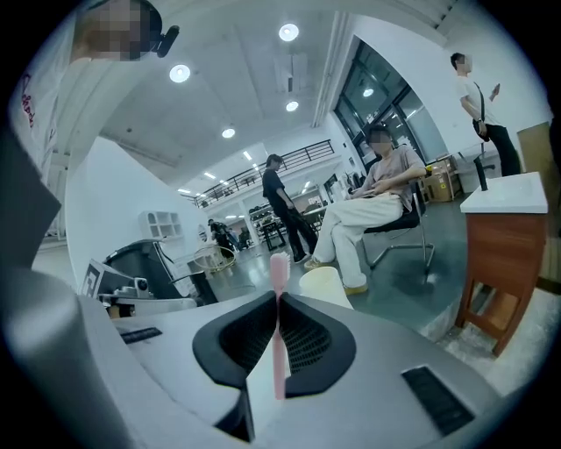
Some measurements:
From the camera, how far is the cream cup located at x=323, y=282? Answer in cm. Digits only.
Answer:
23.7
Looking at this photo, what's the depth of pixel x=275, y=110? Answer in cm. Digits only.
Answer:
468.9
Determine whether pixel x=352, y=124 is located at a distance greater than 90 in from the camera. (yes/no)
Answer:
Yes.
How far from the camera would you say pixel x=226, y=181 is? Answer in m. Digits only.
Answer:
6.166
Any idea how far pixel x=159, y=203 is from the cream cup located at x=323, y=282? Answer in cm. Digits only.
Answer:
362.3
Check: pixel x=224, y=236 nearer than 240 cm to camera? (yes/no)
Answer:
No.
